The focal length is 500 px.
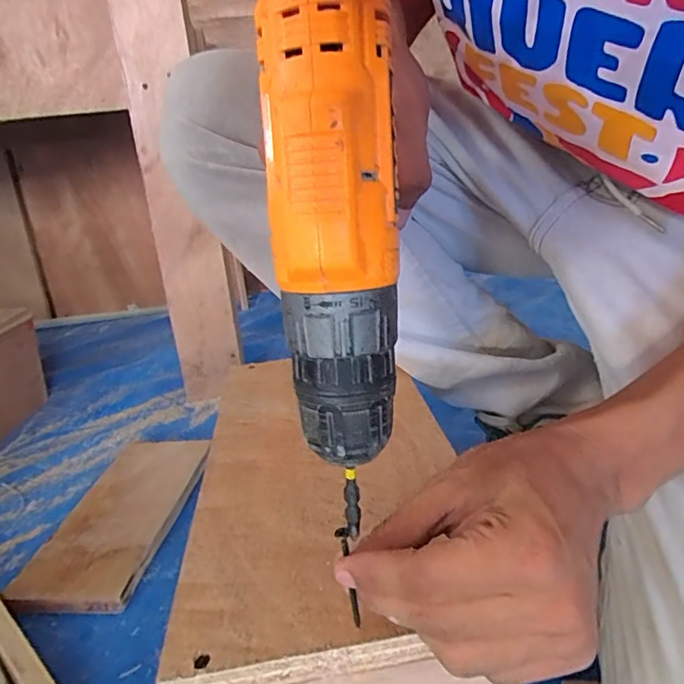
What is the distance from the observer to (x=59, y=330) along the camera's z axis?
139.4 cm

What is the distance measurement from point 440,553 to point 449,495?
0.037m

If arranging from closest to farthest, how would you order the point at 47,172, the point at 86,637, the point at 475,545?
the point at 475,545 → the point at 86,637 → the point at 47,172

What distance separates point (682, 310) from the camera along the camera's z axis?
11.88 inches

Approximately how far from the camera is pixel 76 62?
0.698 metres

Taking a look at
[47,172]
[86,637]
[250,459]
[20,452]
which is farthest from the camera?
[47,172]

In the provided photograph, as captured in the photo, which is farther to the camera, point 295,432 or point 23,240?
point 23,240

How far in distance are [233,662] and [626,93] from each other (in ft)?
1.054

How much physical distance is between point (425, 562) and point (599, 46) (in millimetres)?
236

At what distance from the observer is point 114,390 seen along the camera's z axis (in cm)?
96.1

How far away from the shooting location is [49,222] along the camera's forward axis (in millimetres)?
1365

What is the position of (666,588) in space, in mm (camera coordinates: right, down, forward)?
(161, 121, 265)

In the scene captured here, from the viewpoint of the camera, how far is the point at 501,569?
0.191m

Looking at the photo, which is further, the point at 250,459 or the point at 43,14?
the point at 43,14

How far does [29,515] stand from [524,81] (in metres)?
0.714

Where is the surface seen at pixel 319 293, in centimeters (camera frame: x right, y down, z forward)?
(-0.8, -1.8, 18.3)

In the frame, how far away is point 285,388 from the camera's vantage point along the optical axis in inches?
19.16

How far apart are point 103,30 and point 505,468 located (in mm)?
802

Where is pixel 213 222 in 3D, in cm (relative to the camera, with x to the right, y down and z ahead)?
(-10.4, -9.6, 39.4)

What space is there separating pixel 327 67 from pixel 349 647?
0.242m

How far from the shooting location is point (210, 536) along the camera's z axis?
31.0 centimetres

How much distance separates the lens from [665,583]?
10.48 inches

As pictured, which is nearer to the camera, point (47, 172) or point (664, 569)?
point (664, 569)
